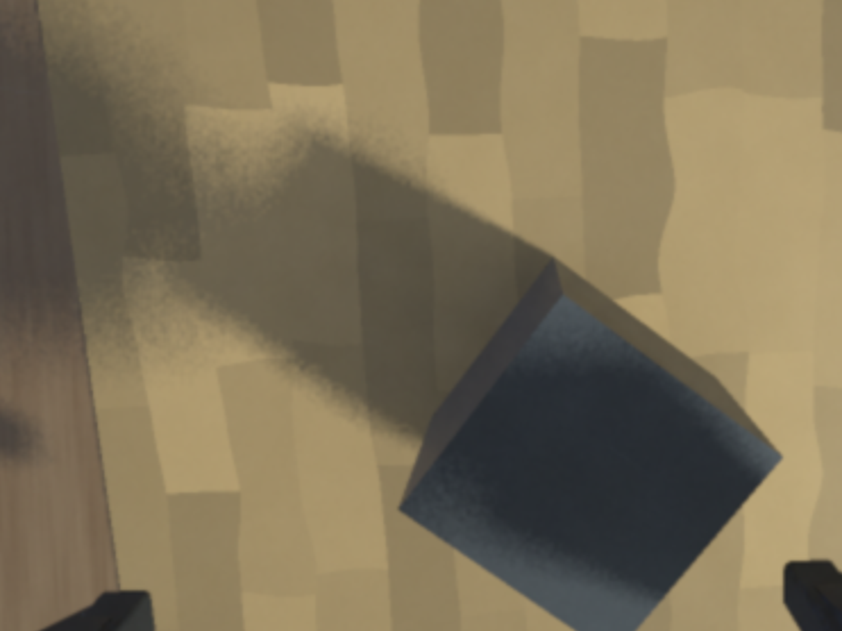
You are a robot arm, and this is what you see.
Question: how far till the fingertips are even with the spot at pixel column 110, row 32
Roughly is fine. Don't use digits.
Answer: three centimetres

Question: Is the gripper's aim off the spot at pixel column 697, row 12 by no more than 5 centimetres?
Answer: no

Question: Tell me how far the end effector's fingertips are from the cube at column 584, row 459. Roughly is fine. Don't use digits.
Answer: three centimetres

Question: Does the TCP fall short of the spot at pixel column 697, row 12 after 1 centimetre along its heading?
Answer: yes

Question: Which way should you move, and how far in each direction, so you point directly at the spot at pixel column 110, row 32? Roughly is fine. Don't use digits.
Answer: six centimetres left, nine centimetres up

